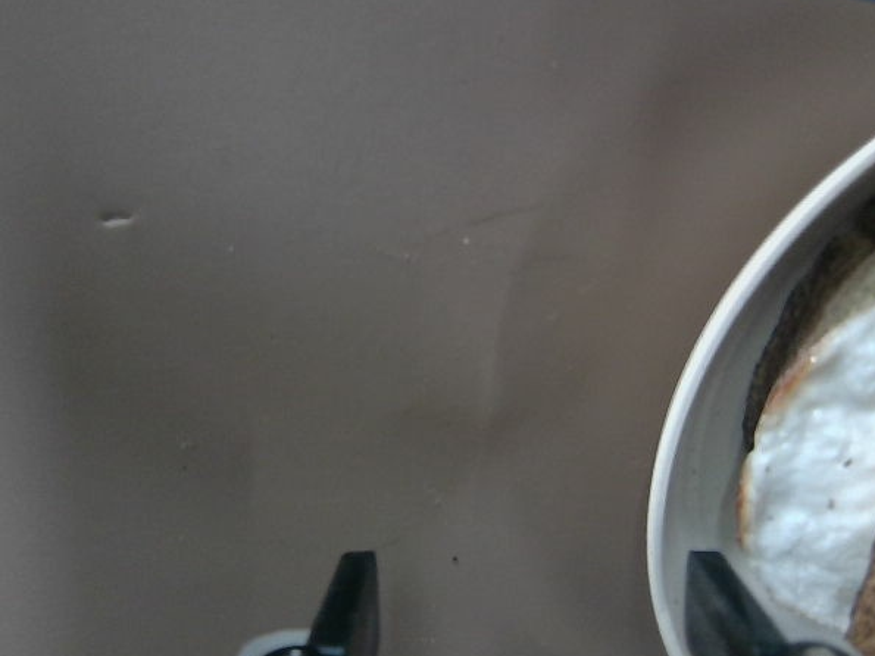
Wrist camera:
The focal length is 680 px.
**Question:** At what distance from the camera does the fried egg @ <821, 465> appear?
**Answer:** Approx. 0.149 m.

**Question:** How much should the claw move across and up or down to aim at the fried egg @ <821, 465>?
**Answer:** 0.063 m to the right and 0.031 m up.

